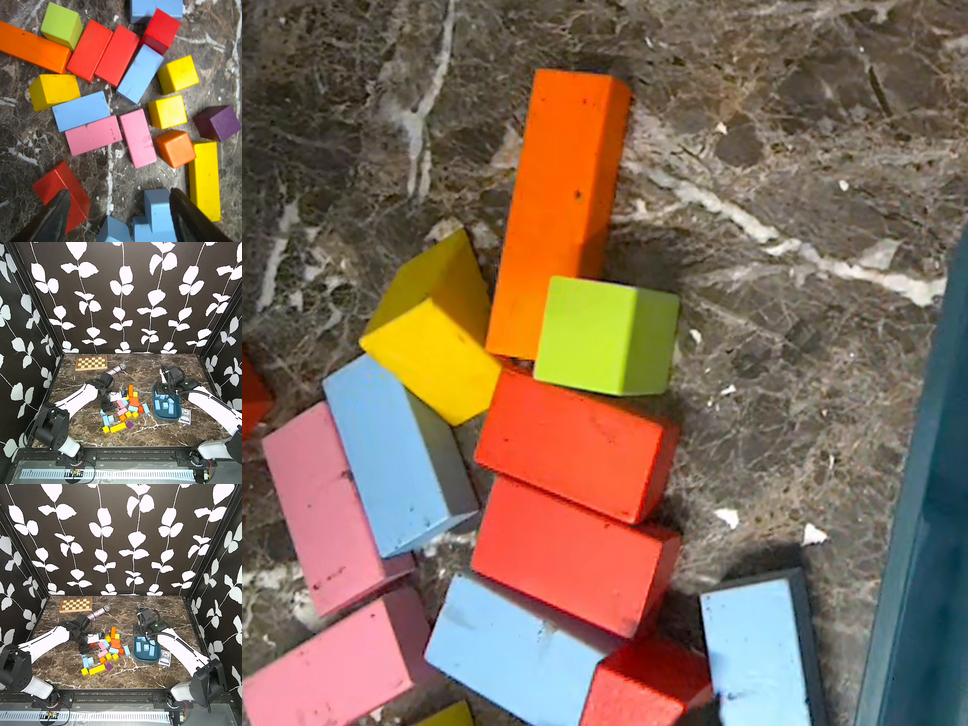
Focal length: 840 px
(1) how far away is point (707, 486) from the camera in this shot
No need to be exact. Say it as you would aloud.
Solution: Twenty-eight centimetres
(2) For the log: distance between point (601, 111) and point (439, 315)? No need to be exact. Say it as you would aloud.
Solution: Eight centimetres
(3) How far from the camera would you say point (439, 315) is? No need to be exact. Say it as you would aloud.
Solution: Thirty centimetres
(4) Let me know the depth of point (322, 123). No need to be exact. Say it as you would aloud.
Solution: Thirty-six centimetres
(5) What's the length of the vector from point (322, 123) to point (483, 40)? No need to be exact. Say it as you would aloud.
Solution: Seven centimetres
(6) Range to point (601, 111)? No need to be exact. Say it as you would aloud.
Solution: Twenty-eight centimetres
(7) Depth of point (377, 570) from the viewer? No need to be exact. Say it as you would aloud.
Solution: Thirty-two centimetres
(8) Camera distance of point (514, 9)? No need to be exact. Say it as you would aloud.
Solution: Thirty-two centimetres
